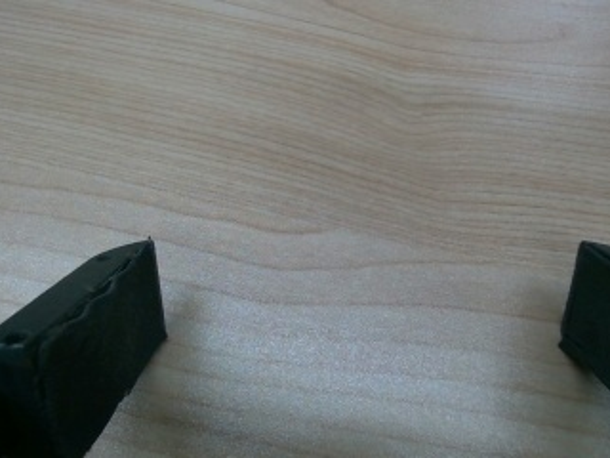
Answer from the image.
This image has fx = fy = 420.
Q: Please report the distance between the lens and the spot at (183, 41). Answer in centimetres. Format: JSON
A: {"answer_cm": 14.3}
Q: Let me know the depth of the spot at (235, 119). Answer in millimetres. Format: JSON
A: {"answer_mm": 127}
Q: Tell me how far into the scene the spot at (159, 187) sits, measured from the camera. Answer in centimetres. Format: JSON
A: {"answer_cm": 11.7}
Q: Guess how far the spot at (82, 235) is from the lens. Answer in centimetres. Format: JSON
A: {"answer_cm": 11.1}
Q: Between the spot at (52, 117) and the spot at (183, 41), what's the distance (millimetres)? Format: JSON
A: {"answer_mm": 49}
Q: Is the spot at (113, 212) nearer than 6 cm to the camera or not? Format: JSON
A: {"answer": false}
